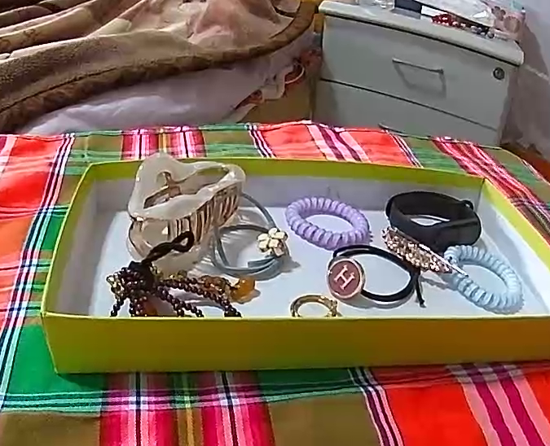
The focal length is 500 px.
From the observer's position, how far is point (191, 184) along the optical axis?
29.4cm

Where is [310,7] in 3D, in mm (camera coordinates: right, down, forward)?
(90, -469, 1016)

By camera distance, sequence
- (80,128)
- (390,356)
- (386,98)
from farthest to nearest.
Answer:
1. (386,98)
2. (80,128)
3. (390,356)

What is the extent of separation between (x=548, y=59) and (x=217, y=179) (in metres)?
1.260

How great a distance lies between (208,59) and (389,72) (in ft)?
1.326

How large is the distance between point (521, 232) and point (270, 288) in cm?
17.8

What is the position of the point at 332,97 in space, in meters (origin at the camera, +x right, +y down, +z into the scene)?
(0.124, -0.263, 1.019)

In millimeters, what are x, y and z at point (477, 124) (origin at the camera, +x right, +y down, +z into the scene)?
(398, -208, 921)

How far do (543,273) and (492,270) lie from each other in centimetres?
3.4

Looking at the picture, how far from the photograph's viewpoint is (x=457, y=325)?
20.9cm

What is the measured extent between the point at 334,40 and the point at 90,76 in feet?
1.765

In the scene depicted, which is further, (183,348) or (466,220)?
(466,220)

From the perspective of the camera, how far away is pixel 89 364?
190 millimetres

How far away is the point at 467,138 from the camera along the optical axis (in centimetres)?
94.2

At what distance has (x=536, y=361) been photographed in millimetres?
237

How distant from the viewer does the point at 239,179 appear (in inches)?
11.53

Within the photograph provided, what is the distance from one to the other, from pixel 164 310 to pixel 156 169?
0.088m

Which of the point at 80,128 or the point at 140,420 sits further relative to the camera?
the point at 80,128

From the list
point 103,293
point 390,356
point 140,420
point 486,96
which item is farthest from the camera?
point 486,96

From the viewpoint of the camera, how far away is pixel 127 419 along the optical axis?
17.6 centimetres

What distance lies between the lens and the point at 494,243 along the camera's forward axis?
33.5 cm

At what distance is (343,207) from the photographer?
0.328 m
